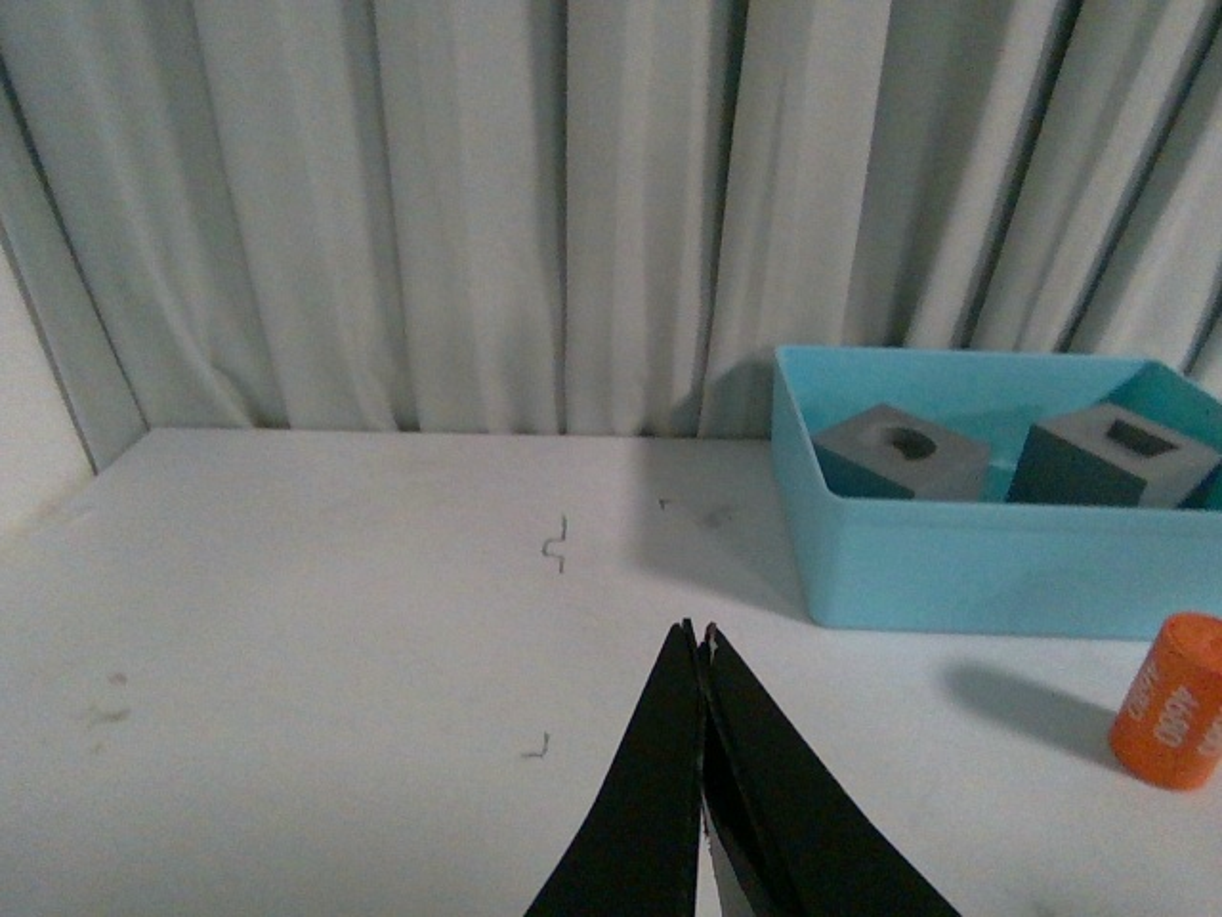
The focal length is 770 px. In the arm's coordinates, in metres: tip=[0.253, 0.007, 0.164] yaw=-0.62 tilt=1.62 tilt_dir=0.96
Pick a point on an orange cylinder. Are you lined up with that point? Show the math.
Orange cylinder: pixel (1165, 736)
Spot straight below the gripper: below the image
Gap right in the image ≈ 0.275 m
Gap up in the image ≈ 0.194 m
Image right, in the arm's axes = (cos(yaw), sin(yaw)) = (cos(-0.62), sin(-0.62)) = (0.814, -0.581)
Image up, in the arm's axes = (-sin(yaw), cos(yaw)) = (0.581, 0.814)
Move = gap right * image right + gap up * image up = 0.275 * (0.814, -0.581) + 0.194 * (0.581, 0.814) = (0.337, -0.002) m
New position = tip + move = (0.253, 0.007) + (0.337, -0.002) = (0.590, 0.005) m
Length of the move = sqrt(0.337^2 + (-0.002)^2) = 0.337 m
Lined up (within 0.02 m)? 0.337 >= 0.02, so no
